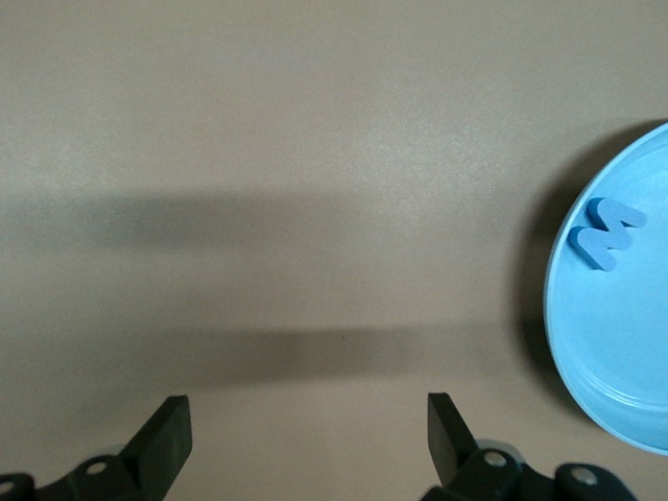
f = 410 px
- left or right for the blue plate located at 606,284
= right
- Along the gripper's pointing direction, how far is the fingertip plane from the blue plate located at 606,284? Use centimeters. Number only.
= 7.6
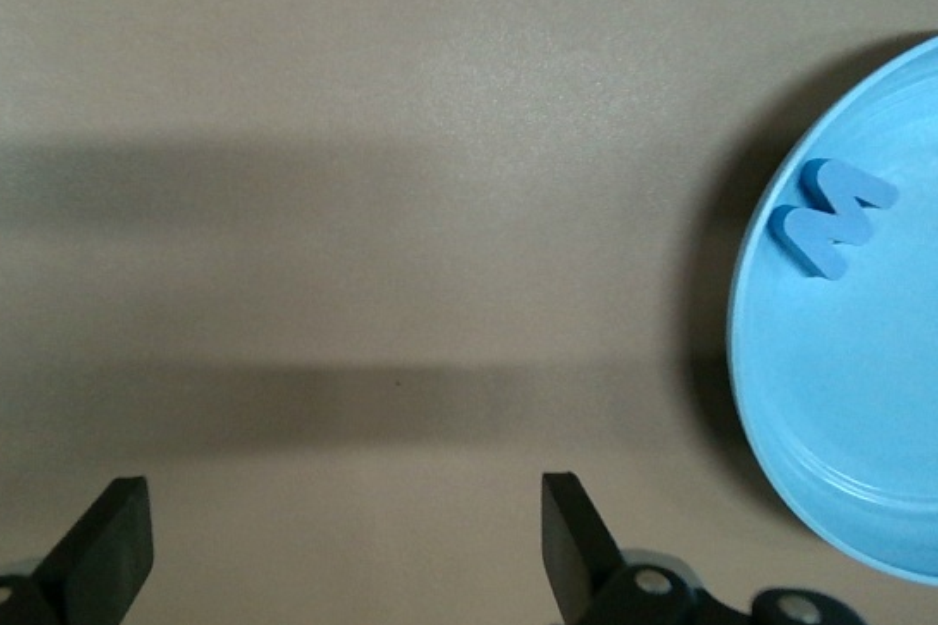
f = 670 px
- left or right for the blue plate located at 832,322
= right
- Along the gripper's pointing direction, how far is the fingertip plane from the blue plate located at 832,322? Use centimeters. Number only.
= 7.7
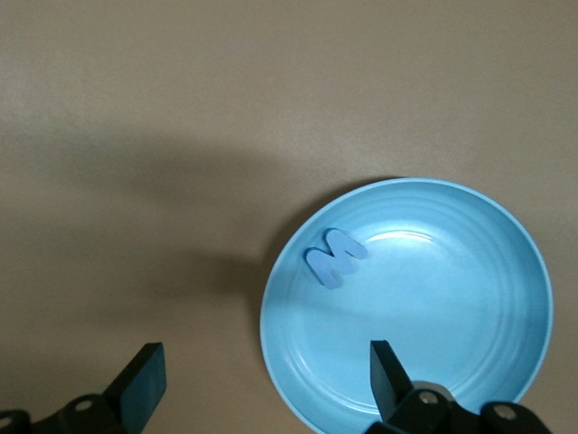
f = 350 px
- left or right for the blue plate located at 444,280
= right
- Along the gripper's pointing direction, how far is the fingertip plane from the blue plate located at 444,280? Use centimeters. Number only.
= 8.8
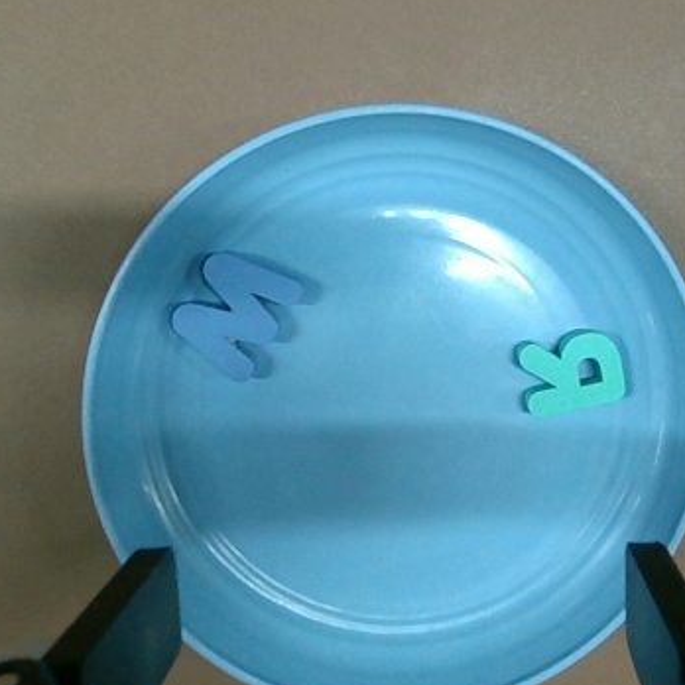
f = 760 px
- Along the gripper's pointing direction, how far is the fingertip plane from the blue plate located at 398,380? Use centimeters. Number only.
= 9.7
